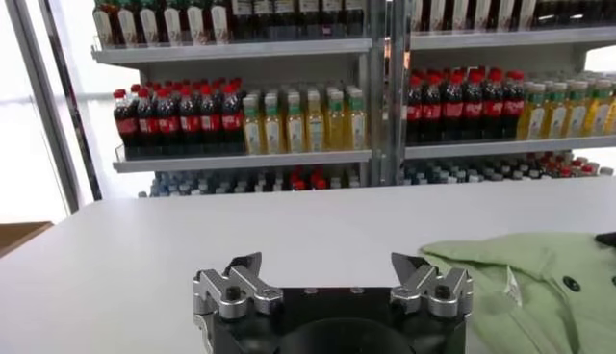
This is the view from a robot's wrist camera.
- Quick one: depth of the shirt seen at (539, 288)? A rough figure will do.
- ~31 centimeters.
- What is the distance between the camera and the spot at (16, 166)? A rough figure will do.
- ~181 centimeters.
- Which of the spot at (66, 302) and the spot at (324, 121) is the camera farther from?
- The spot at (324, 121).
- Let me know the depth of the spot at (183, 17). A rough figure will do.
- ~100 centimeters.
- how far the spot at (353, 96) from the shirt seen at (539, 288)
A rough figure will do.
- ~85 centimeters.
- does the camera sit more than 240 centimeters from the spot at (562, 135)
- No.
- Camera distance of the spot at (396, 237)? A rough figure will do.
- ~42 centimeters.
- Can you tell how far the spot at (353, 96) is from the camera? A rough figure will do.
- ~106 centimeters.
